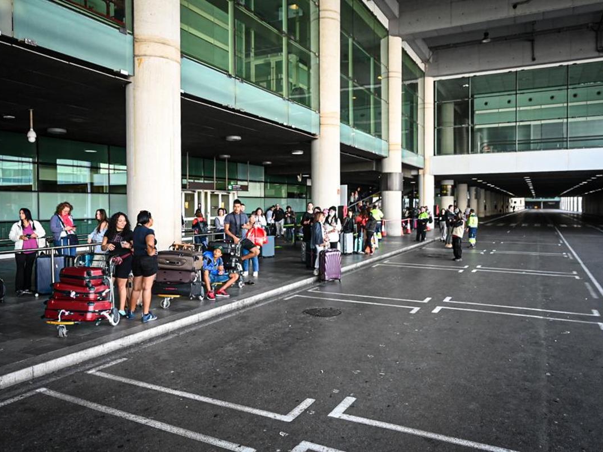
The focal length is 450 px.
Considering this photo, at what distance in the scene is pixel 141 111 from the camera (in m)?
10.1

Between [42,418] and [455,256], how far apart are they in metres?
15.1

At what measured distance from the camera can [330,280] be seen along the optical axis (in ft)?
40.9

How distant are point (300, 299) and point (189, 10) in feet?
28.4

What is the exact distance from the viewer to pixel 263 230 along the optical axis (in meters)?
11.9

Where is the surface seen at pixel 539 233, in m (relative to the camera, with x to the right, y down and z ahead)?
(16.84, 0.54, 31.67)

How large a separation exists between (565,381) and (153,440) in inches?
178

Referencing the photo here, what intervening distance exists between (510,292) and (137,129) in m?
9.40

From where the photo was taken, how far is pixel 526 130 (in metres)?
36.0

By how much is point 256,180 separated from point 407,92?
12.8 m

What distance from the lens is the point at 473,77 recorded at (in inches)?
1434

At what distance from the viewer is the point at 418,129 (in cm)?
3527

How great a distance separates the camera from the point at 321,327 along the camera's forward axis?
7.62 metres

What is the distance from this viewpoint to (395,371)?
18.2 ft

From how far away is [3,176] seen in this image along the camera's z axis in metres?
16.6

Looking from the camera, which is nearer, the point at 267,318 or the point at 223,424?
the point at 223,424

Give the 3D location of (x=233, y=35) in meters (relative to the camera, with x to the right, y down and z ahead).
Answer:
(-2.16, -6.02, 14.21)

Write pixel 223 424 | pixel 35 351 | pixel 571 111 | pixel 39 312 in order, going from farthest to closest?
pixel 571 111
pixel 39 312
pixel 35 351
pixel 223 424

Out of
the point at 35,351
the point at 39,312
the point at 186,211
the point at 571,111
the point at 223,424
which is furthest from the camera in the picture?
the point at 571,111

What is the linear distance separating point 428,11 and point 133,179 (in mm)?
22387

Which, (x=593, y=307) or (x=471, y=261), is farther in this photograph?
(x=471, y=261)

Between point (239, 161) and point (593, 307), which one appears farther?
point (239, 161)

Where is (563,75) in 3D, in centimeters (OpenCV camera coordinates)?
(2022, -1157, 3449)
